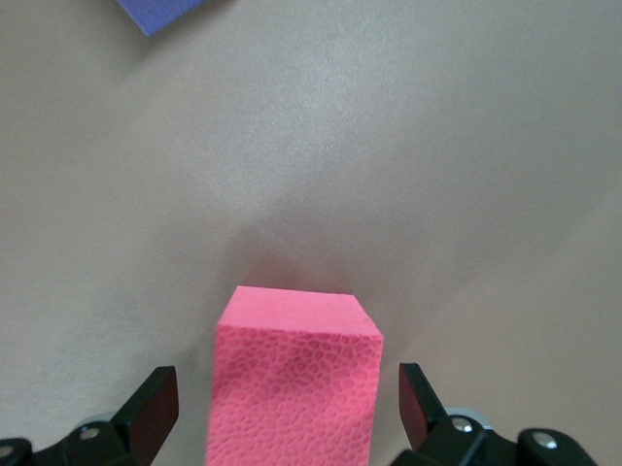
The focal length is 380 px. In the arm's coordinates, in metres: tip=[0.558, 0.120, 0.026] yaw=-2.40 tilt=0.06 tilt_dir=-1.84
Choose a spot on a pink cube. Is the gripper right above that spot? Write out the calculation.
Pink cube: at (296, 368)
Where the gripper would land: (288, 371)
Error right in the picture: about 0.004 m
Error up in the picture: about 0.013 m
Picture right, in the arm's axes = (cos(yaw), sin(yaw)) = (cos(-2.40), sin(-2.40)) = (-0.737, -0.675)
Picture up, in the arm's axes = (-sin(yaw), cos(yaw)) = (0.675, -0.737)
Move = error right * picture right + error up * picture up = 0.004 * (-0.737, -0.675) + 0.013 * (0.675, -0.737) = (0.006, -0.012) m
Target = tip + move = (0.558, 0.120) + (0.006, -0.012) = (0.564, 0.108) m
Length of the move = sqrt(0.006^2 + (-0.012)^2) = 0.013 m
Lined up (within 0.02 m)? 0.013 < 0.02, so yes
